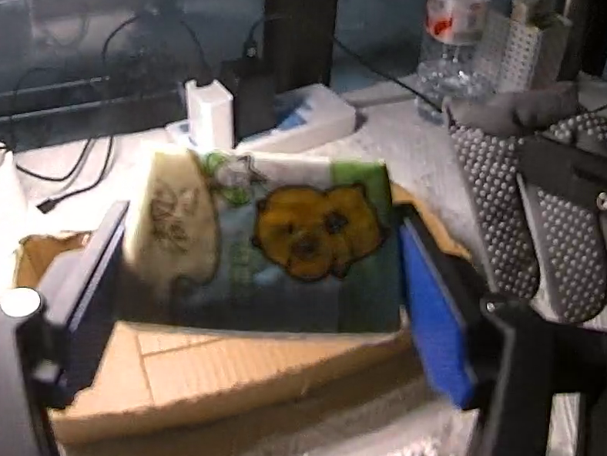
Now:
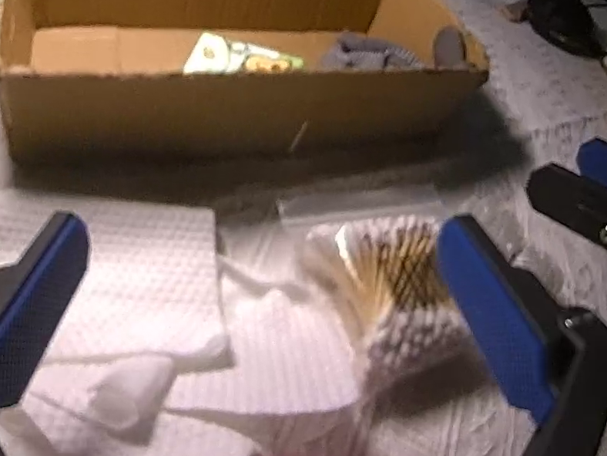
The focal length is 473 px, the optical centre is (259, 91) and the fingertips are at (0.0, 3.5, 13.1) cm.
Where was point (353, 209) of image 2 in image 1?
[358, 450]
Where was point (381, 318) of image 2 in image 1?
out of view
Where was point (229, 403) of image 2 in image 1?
out of view
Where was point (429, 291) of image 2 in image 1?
out of view
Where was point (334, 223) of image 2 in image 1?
out of view
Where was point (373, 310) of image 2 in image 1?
out of view
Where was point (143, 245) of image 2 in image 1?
out of view
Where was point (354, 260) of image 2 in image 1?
out of view
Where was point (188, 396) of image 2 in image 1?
out of view
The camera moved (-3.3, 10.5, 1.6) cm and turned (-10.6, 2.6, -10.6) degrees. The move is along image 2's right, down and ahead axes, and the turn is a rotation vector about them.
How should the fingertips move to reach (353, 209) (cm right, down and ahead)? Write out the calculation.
Same point in image 1: (358, 450)
Lens distortion: too large to triangulate
Estimated depth ≈ 20.6 cm
Right of the camera ≈ 4.3 cm
Down from the camera ≈ 5.3 cm
Offset = (right, down, depth) - fingertips = (4.3, 5.3, 20.6) - (0.0, 3.5, 13.1) = (4.3, 1.8, 7.5) cm
Is that point where the fingertips would close? no
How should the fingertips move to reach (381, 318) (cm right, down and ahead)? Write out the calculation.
Same point in image 1: out of view, so can't triangulate
Estimated depth ≈ 16.1 cm
Right of the camera ≈ 4.7 cm
Down from the camera ≈ 8.6 cm
Offset = (right, down, depth) - fingertips = (4.7, 8.6, 16.1) - (0.0, 3.5, 13.1) = (4.7, 5.1, 3.0) cm
Is that point where the fingertips would close? no
